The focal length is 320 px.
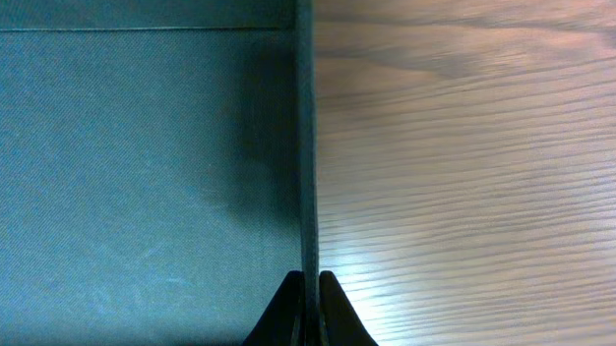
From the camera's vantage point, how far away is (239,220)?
0.468ft

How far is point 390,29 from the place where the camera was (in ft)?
0.449

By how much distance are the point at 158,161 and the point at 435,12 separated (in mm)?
136

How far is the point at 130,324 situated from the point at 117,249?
37mm

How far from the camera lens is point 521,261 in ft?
0.511

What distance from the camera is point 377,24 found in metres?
0.136

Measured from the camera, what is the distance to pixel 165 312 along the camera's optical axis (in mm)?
146

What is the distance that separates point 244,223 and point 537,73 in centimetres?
14.9

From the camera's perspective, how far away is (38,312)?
0.473 ft

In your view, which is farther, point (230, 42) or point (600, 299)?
point (600, 299)

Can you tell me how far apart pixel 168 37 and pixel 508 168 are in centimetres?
16.1

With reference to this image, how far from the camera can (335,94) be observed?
13.9 centimetres

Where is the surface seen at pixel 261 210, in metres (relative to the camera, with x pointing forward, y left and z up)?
(0.143, 0.021, -0.017)

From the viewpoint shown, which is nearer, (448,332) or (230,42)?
(230,42)

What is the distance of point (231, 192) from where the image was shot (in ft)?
0.463

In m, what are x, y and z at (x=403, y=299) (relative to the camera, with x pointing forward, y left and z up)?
(0.154, -0.047, -0.062)

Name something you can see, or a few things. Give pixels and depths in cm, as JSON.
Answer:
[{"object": "teal-tinted box floor", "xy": [140, 174], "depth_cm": 13.8}, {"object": "thin wall", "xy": [306, 144], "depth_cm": 14.0}]
